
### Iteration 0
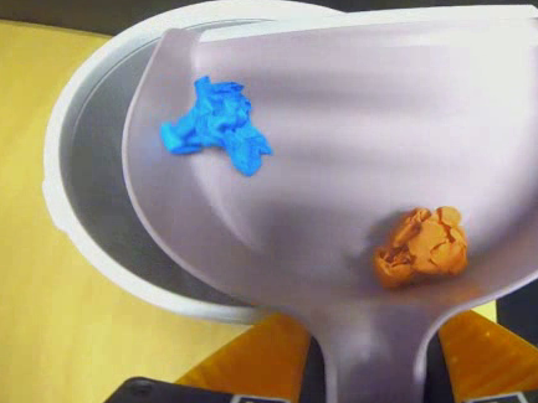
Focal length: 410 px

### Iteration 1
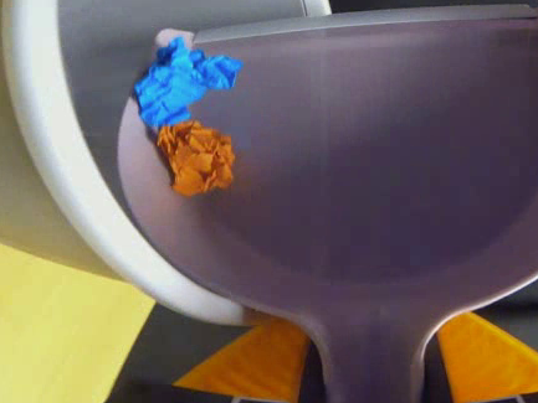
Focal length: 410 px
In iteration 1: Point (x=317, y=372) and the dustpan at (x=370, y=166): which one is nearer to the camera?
point (x=317, y=372)
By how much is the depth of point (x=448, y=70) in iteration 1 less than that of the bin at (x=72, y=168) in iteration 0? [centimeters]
3.0 cm
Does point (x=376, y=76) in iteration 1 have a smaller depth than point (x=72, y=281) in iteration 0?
yep
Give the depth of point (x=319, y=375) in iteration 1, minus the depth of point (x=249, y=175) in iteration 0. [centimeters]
-7.7 cm
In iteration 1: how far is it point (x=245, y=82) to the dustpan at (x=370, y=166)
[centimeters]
around 7.2 cm
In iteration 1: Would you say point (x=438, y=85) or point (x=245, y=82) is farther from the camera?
point (x=245, y=82)
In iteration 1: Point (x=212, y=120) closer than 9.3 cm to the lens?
nope
